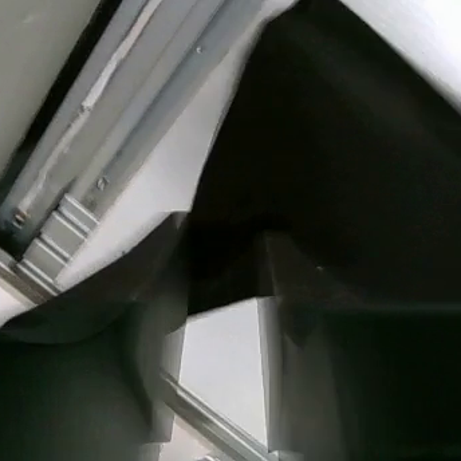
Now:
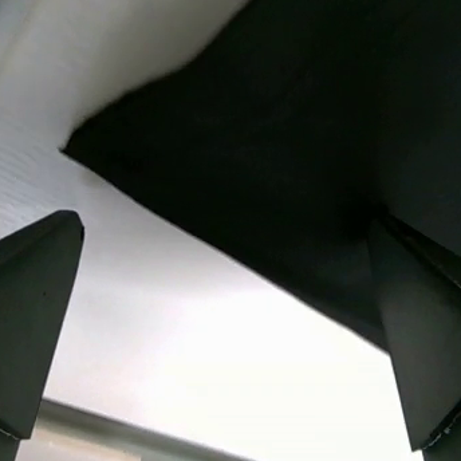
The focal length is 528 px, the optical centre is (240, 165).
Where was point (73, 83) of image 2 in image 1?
[211, 127]
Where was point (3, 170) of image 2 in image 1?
[167, 176]
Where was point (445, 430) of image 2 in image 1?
on the gripper
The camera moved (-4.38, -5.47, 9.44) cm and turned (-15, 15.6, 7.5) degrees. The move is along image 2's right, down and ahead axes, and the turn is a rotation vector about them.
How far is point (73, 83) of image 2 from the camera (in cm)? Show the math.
Match in image 1: (211, 127)
Lens distortion: small
With the camera's turn undone = (211, 127) rotated by (15, -15.6, -7.5) degrees = (39, -10)
Shift in y = -10 − 83 = -93 px
Pixels from centre = -10 − 165 = -175 px
Depth = (focal length × move down − pixels from centre × move ahead) / shift = (528 × (-5.47) − (-175) × 9.44) / (-93) = (-2888.16 − (-1652)) / (-93) = -1236.16 / (-93) = 13.3 cm
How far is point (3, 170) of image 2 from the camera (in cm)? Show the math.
Match in image 1: (167, 176)
Lens distortion: small
With the camera's turn undone = (167, 176) rotated by (15, -15.6, -7.5) degrees = (-2, 51)
Shift in y = 51 − 170 = -119 px
Pixels from centre = 51 − 165 = -114 px
Depth = (focal length × move down − pixels from centre × move ahead) / shift = (528 × (-5.47) − (-114) × 9.44) / (-119) = (-2888.16 − (-1076.16)) / (-119) = -1812 / (-119) = 15.2 cm
